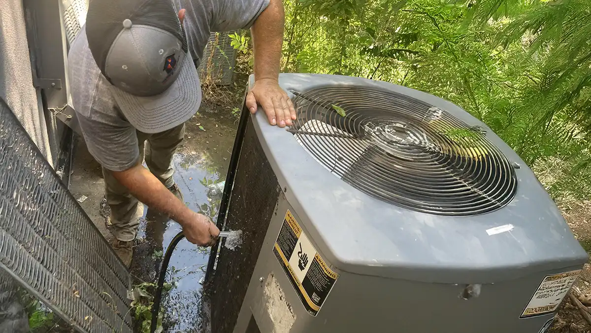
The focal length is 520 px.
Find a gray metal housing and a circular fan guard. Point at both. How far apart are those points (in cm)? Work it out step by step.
Gray metal housing: pixel (410, 230), depth ≈ 104.6 cm
Circular fan guard: pixel (402, 150), depth ≈ 127.4 cm
Gap across the image ≈ 17.1 cm
Depth gap = 127.4 - 104.6 = 22.8 cm
Straight-line distance = sqrt(gap across the image^2 + depth gap^2) = sqrt(17.1^2 + 22.8^2) = 28.5 cm
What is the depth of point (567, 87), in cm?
135.0
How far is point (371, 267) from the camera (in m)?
0.97
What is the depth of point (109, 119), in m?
1.39
